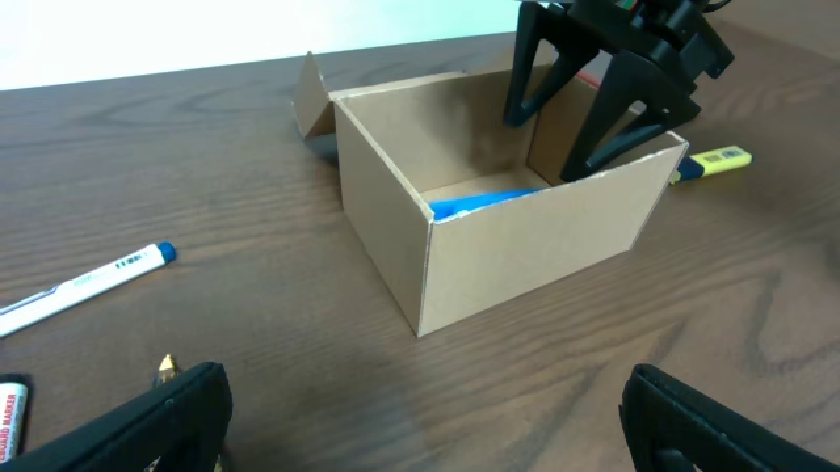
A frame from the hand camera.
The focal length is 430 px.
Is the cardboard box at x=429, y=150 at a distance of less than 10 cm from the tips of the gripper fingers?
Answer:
nope
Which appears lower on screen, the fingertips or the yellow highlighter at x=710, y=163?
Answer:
the fingertips
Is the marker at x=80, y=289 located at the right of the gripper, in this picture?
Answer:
nope
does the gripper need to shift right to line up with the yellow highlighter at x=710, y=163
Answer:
yep
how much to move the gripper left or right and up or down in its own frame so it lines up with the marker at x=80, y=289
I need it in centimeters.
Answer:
left: 21.5 cm; down: 7.4 cm
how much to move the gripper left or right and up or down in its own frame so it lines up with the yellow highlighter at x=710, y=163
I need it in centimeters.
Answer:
right: 28.3 cm; down: 4.5 cm
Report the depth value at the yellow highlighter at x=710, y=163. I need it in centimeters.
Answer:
about 41.5 cm
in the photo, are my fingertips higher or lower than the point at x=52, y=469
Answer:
higher
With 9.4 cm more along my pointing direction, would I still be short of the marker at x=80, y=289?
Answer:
yep
